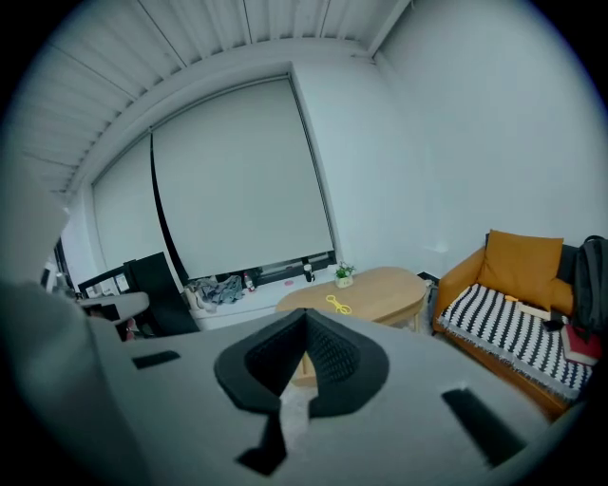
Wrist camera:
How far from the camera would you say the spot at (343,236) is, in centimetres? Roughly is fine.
Roughly 117 cm.
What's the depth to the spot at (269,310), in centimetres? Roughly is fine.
124 cm or so.
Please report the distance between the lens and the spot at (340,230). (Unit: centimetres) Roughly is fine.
Roughly 116 cm from the viewpoint.
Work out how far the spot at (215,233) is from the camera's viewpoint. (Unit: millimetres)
About 1289 mm from the camera.
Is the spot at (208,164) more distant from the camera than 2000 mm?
No.
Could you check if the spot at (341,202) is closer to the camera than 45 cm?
No.
